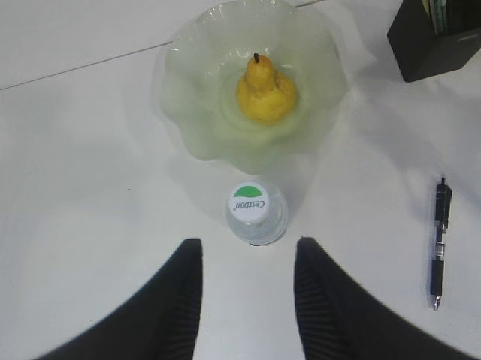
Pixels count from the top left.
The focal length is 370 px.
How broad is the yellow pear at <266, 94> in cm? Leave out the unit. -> 6.9
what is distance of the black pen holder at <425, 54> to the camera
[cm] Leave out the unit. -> 40.5
